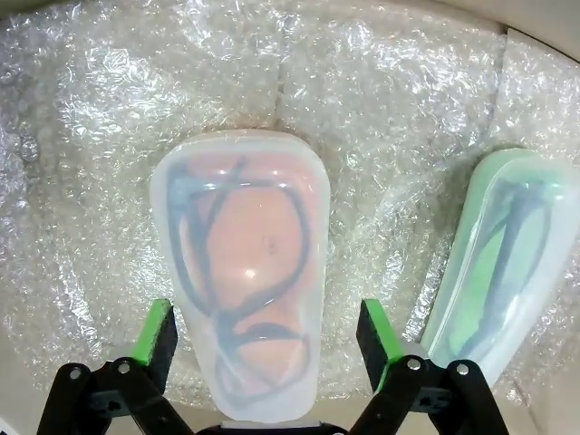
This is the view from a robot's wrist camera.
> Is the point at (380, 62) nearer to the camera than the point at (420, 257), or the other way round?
point at (380, 62)
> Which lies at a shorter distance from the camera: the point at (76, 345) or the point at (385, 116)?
point at (385, 116)
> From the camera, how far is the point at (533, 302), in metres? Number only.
0.131
